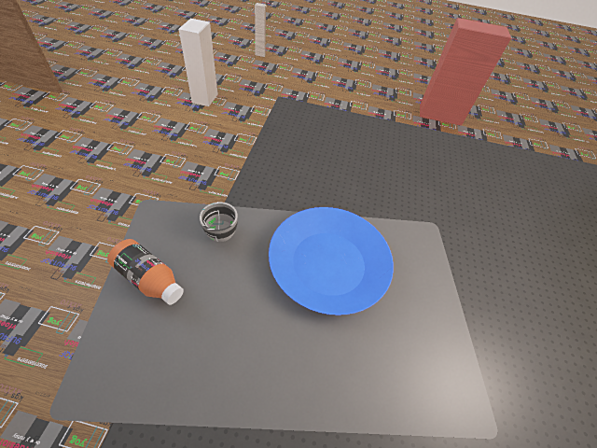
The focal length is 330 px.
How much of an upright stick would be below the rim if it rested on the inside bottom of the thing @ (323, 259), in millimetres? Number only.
25
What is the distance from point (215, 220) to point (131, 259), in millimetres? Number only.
163
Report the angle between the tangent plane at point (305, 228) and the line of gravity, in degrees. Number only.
60
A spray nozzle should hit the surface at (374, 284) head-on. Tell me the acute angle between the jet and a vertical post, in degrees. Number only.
30
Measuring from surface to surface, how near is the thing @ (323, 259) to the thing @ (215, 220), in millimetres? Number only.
67
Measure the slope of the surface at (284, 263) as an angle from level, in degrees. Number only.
30
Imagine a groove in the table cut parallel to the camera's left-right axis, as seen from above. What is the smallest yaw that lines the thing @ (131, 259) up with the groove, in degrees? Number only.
36
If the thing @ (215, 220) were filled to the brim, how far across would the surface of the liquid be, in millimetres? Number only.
59
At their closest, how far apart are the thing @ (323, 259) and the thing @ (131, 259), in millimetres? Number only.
140
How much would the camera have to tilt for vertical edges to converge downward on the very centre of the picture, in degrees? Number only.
38
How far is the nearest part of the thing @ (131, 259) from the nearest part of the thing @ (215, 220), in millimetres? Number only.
86
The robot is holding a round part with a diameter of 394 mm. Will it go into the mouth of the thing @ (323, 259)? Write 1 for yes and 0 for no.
0
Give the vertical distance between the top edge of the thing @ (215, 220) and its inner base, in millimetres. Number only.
42
